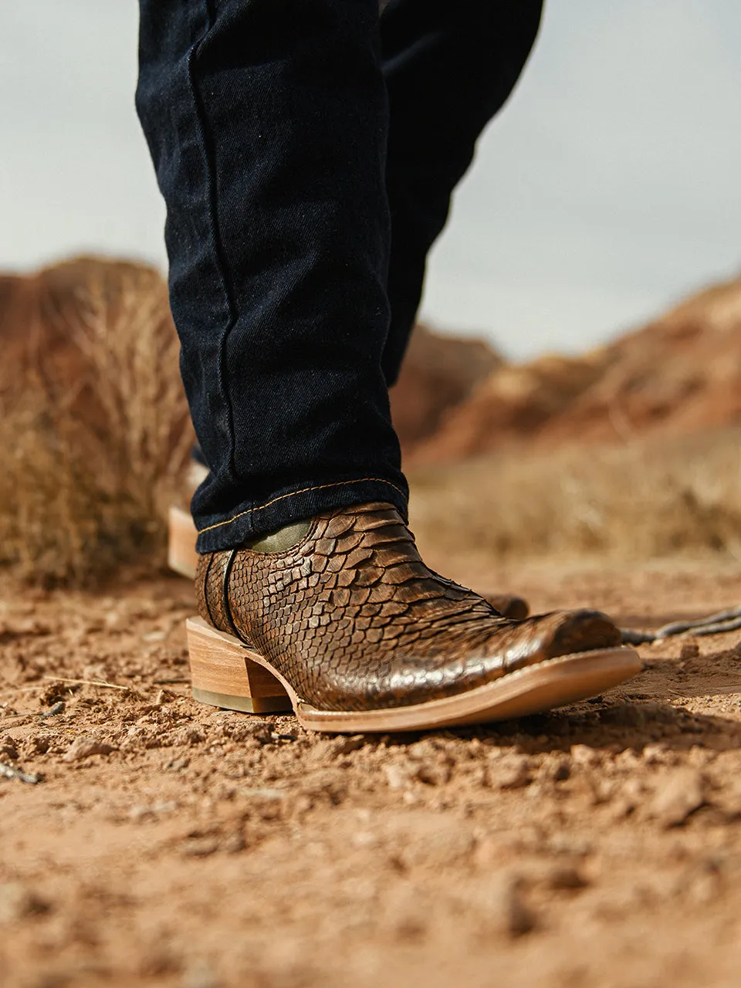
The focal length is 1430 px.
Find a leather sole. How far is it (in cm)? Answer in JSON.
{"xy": [478, 705], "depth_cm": 83.2}
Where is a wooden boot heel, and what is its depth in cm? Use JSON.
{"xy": [230, 673], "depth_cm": 98.8}
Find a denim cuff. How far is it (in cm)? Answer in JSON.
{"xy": [296, 511], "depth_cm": 93.2}
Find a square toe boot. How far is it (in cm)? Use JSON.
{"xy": [381, 634], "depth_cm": 89.5}
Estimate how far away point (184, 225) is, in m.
0.96
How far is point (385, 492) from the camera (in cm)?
94.1
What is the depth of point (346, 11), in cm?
94.4
